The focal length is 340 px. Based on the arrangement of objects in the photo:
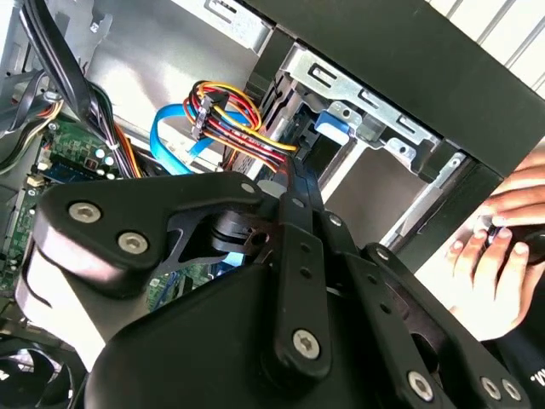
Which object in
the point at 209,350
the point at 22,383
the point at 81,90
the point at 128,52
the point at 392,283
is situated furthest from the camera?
the point at 22,383

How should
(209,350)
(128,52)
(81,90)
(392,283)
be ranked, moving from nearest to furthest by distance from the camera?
(209,350), (392,283), (81,90), (128,52)

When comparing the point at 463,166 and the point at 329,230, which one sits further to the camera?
the point at 463,166

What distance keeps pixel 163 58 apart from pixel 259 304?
10.53 inches

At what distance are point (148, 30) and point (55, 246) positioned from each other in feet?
0.860

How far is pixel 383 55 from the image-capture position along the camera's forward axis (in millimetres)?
132

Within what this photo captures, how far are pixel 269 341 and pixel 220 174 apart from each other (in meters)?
0.063

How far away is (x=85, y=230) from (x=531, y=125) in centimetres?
17.9

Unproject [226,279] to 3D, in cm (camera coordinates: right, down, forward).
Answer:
(-1.1, 1.9, 8.2)

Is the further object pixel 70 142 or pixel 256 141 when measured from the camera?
pixel 70 142

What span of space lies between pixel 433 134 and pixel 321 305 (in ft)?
0.371

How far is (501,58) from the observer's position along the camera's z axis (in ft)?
1.003

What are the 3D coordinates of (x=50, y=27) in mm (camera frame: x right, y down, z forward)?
(-106, -84, 160)

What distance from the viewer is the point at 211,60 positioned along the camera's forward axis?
289 millimetres

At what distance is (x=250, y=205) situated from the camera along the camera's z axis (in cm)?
11.3

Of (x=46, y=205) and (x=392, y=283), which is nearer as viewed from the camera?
(x=46, y=205)

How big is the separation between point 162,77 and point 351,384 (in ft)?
0.949

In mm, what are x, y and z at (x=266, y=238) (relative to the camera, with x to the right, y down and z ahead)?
(-1, 12, 110)

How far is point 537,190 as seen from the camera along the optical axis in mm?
338

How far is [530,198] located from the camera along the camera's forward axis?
342 millimetres

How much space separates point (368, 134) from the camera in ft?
0.543

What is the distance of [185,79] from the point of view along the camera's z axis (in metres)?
0.295

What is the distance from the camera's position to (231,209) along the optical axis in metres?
0.109
